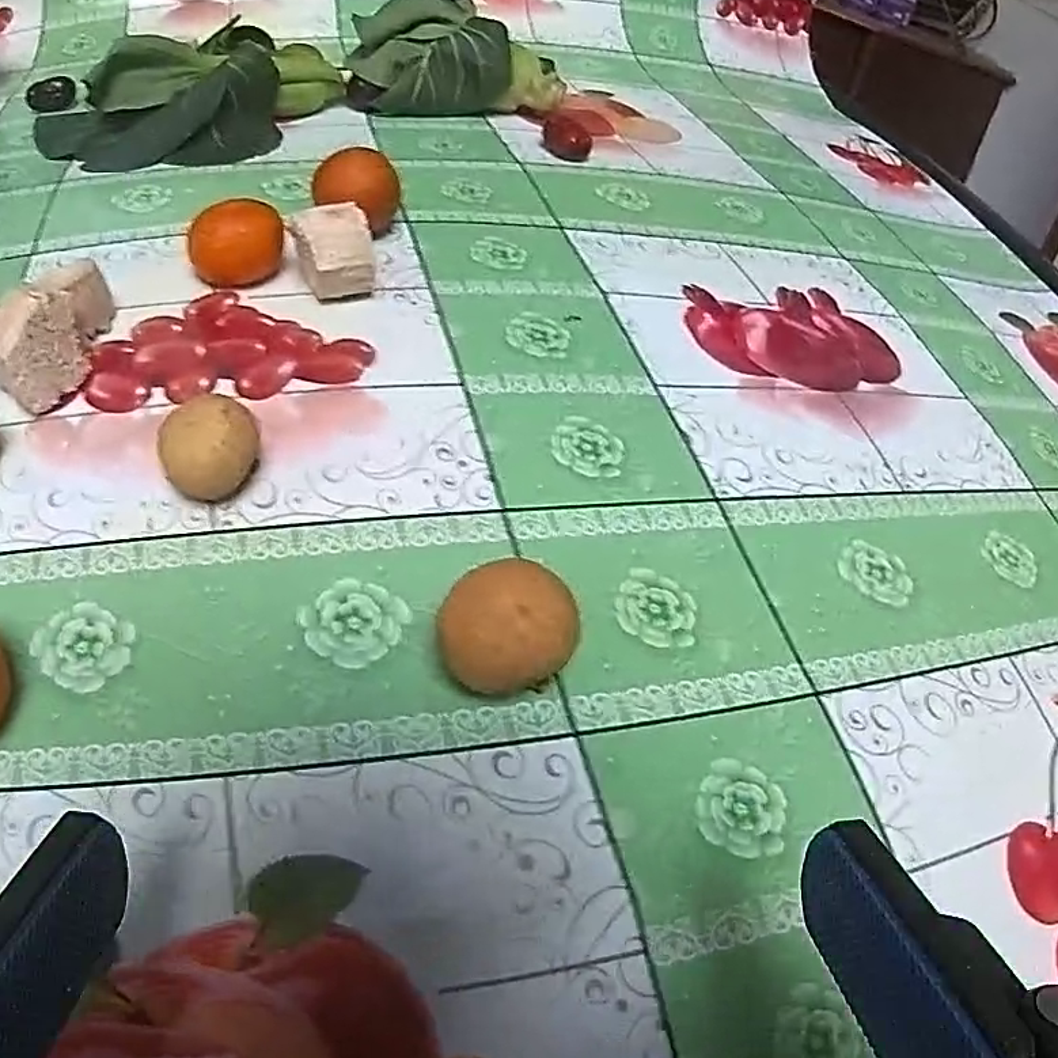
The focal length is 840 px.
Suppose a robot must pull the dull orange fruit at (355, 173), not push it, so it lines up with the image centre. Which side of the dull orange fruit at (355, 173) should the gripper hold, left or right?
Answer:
right
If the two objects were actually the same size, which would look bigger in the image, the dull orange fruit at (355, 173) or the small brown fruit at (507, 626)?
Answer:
the small brown fruit
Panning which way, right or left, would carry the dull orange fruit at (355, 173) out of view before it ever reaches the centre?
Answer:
right
